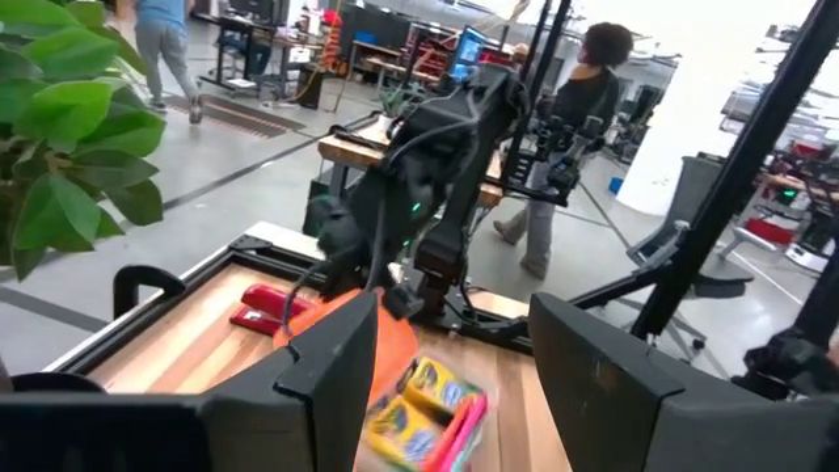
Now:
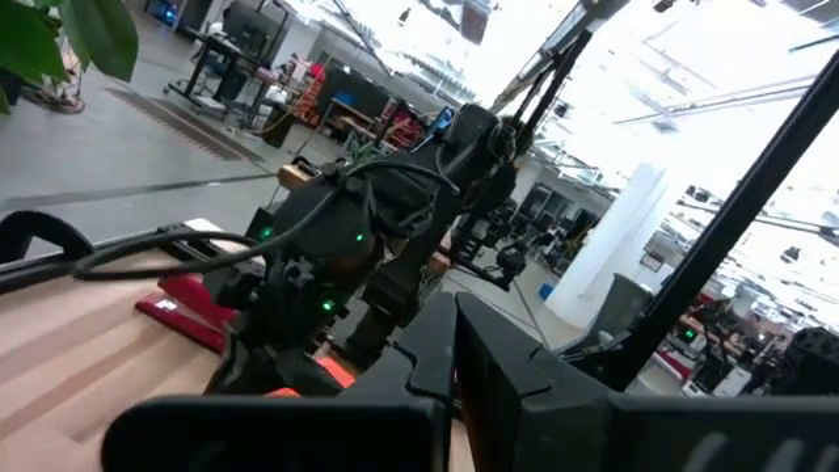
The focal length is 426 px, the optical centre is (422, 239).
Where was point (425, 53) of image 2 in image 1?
out of view
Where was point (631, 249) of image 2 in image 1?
[704, 120]
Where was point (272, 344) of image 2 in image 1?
moved
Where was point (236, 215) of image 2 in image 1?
[295, 194]
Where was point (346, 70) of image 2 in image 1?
[360, 4]
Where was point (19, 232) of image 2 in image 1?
[128, 284]
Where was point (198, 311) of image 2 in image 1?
[278, 315]
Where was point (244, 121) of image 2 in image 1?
[277, 91]
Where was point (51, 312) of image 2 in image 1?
[172, 343]
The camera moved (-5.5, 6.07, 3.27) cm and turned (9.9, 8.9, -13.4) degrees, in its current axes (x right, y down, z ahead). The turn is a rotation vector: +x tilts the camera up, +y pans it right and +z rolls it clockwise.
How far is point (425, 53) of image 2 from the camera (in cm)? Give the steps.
Match in image 1: out of view, so can't triangulate
Estimated depth ≈ 516.3 cm
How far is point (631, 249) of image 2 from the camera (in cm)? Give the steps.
Match in image 1: (704, 120)
Lens distortion: small
Without the rotation = (704, 120) rotated by (-9.9, -8.9, 13.4) degrees = (622, 256)
Parallax in x = 622 - 631 = -9 px, too small to triangulate
Estimated depth ≈ 499.4 cm
